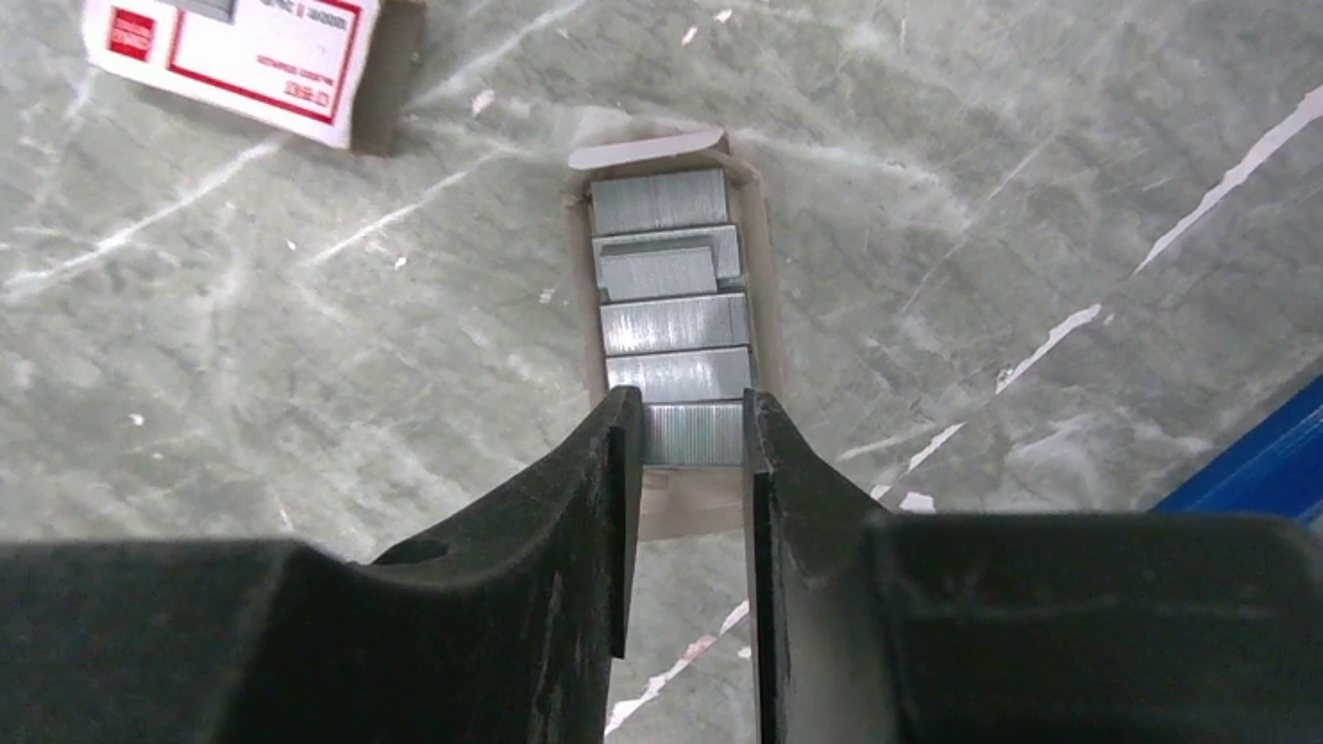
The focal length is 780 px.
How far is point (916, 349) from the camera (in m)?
0.186
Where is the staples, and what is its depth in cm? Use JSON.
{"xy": [674, 317], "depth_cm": 18.3}
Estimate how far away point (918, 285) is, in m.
0.183
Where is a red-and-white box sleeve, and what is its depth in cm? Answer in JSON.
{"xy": [231, 27], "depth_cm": 17.3}
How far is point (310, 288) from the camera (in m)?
0.198
